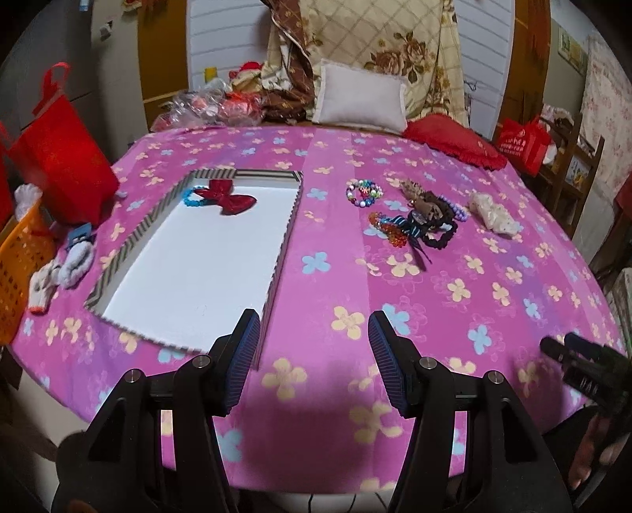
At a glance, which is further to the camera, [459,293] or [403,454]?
[459,293]

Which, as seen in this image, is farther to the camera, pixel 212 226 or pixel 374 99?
pixel 374 99

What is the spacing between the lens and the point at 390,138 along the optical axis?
2.396 feet

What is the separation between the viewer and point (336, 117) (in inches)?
34.75

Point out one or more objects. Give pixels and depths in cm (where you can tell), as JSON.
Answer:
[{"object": "bed", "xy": [454, 300], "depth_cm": 27.5}, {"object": "blue bracelet", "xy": [192, 197]}, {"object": "striped tray", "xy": [286, 233], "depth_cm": 31.7}, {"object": "black scrunchie", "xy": [439, 233], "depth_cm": 37.1}, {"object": "striped ribbon bow", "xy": [415, 229], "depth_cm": 35.3}, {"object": "red bow", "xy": [229, 199], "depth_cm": 37.4}]

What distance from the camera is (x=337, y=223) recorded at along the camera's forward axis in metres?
0.370

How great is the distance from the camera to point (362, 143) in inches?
25.76

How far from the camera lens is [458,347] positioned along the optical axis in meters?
0.228

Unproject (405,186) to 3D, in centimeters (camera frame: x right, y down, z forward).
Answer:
(18.3, -14.2, 44.4)

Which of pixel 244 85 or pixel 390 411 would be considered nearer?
pixel 390 411

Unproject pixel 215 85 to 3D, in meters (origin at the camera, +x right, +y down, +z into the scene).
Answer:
(-0.435, -0.772, 0.819)

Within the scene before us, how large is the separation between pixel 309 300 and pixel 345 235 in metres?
0.127

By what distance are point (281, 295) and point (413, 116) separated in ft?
3.719

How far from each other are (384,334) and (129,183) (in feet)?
2.118

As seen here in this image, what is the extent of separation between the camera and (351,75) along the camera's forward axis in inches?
34.45

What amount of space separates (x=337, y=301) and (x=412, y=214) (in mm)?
209

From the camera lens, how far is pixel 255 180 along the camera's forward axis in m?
0.424

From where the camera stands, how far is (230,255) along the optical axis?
1.015 ft
